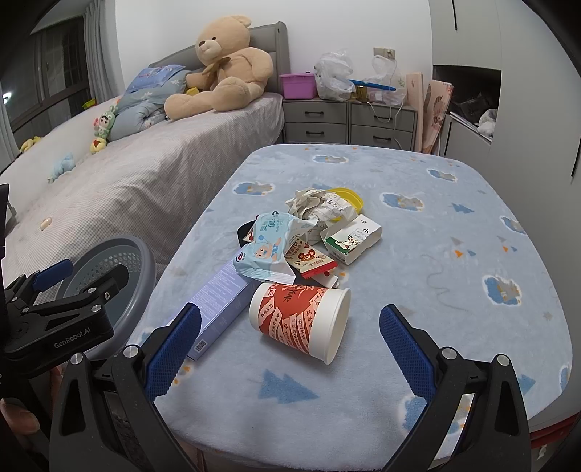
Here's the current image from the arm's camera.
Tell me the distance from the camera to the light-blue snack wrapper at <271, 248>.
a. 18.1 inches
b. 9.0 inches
b

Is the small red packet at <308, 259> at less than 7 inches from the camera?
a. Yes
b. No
b

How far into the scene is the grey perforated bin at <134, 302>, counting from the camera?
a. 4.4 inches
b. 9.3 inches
b

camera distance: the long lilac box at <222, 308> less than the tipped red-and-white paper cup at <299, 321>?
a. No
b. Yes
a

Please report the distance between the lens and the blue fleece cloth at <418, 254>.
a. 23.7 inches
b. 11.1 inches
b

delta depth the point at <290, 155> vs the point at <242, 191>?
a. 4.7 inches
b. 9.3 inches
a

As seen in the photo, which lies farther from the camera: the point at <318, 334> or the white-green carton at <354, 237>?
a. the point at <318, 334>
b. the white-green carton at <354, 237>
b

